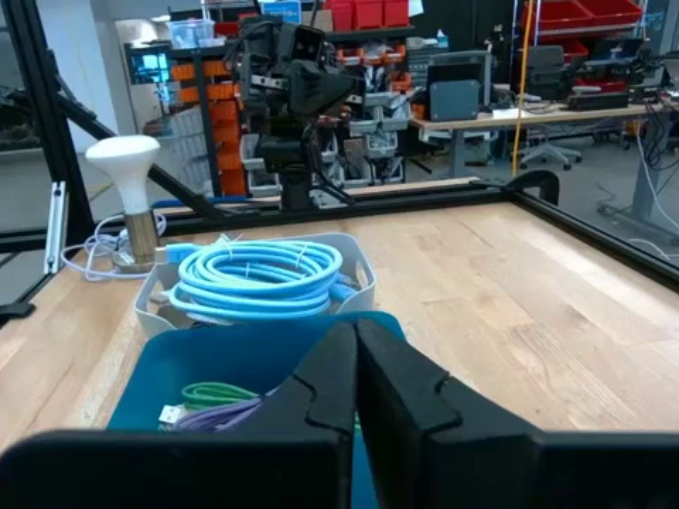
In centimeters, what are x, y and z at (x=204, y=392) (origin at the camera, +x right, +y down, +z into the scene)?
(-9.5, 9.7, 31.3)

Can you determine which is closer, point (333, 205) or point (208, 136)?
point (333, 205)

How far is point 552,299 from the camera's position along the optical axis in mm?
496

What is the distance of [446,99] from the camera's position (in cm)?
236.4

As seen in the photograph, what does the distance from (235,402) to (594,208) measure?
3.575 meters

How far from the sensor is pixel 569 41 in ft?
15.856

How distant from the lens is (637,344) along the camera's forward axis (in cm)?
41.7

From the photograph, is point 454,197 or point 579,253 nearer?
point 579,253

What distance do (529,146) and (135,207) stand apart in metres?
4.740

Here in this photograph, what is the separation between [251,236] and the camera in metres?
0.719

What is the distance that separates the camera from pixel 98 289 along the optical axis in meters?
0.569

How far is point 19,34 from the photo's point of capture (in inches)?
23.65

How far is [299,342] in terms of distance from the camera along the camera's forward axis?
340mm

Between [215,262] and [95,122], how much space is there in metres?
0.432

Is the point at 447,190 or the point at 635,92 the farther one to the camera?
the point at 635,92

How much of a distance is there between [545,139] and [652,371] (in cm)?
495.0

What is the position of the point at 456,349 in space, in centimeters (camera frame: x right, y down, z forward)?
(10.3, 8.6, 41.9)
